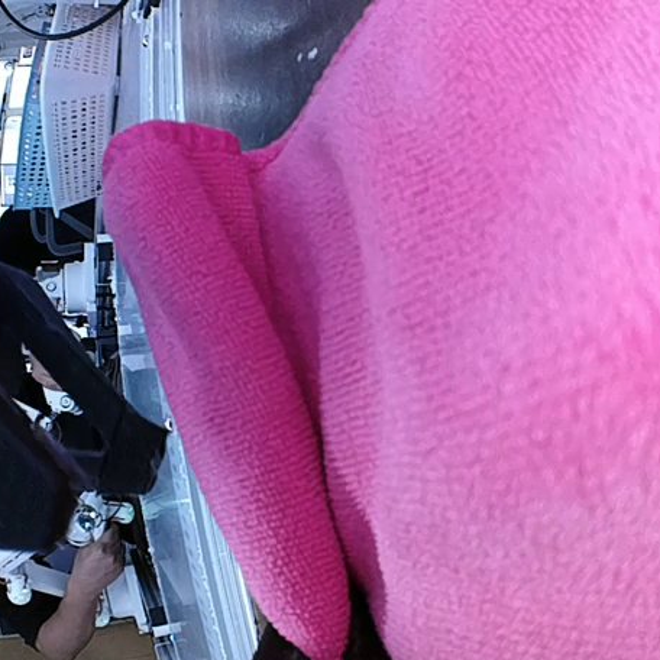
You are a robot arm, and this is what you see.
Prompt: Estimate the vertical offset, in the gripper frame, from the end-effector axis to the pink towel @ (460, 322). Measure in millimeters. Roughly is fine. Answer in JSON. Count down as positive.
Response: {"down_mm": -68}

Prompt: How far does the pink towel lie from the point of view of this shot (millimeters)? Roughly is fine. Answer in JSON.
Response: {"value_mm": 52}

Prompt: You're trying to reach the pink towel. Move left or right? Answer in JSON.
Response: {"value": "right"}

